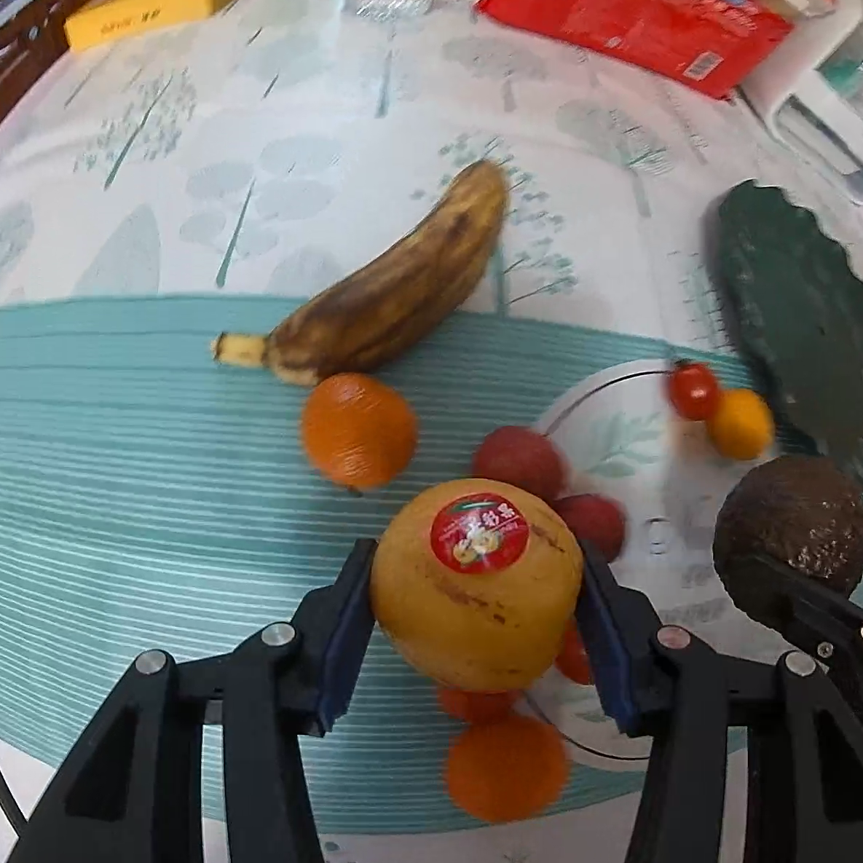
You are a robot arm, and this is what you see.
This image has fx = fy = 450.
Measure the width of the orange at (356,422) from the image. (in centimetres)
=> Best guess: 3.9 cm.
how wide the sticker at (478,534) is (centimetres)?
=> roughly 2.1 cm
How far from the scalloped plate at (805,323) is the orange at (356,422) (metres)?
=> That's roughly 0.310 m.
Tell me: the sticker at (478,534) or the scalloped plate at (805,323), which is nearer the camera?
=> The nearer one is the sticker.
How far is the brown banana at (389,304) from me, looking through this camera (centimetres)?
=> It's 14.9 cm away.
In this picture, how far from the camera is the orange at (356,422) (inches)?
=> The depth is 5.3 in.
